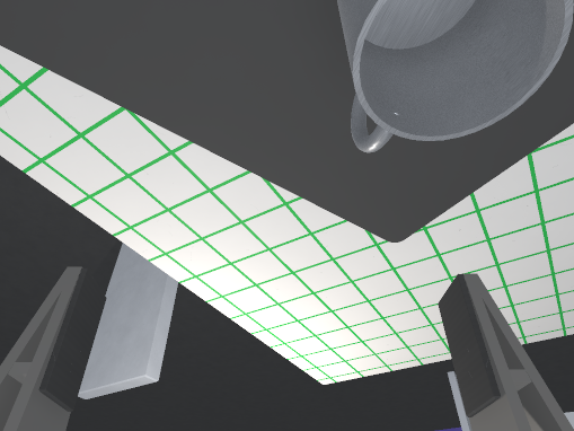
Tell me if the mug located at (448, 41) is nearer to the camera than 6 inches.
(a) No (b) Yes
(a)
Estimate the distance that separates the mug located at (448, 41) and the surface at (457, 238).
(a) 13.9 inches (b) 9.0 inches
(b)
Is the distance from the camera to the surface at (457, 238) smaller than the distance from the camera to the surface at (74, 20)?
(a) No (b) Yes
(a)
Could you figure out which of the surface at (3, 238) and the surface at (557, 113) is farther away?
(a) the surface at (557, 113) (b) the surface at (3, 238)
(b)
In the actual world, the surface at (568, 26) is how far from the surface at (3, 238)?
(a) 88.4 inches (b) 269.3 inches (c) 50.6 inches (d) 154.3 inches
(a)
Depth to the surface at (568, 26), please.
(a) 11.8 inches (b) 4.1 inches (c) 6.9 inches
(c)
